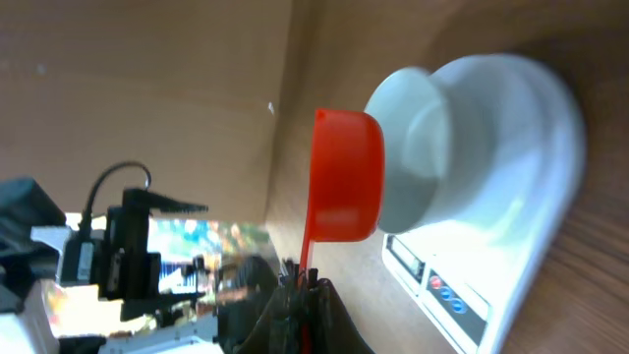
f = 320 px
Operator: Find the true width of the scoop. (Unit: mm) Roughly is fine.
Robot: 26 millimetres
Operator: what depth is the scoop at
(Unit: mm) Roughly is fine.
Robot: 108 millimetres
Operator: How long does the scoop measure from end to end? (Unit: mm) Roughly is fine.
Robot: 48 millimetres
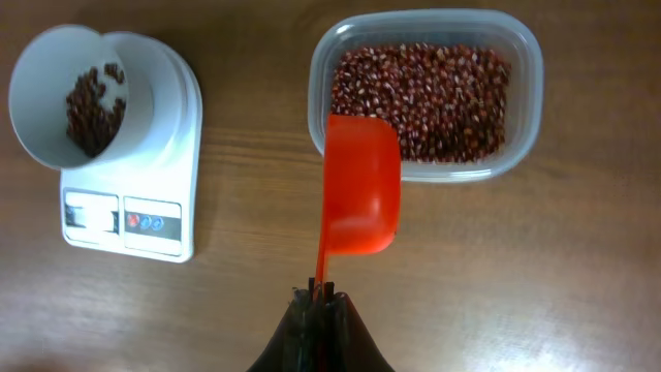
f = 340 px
Operator: Find the true width of the bowl seen at column 69, row 48. (Unit: mm) Roughly is fine.
Robot: 120 millimetres
Operator: what depth is the scoop seen at column 362, row 158 at
(Unit: mm) Roughly is fine.
Robot: 110 millimetres
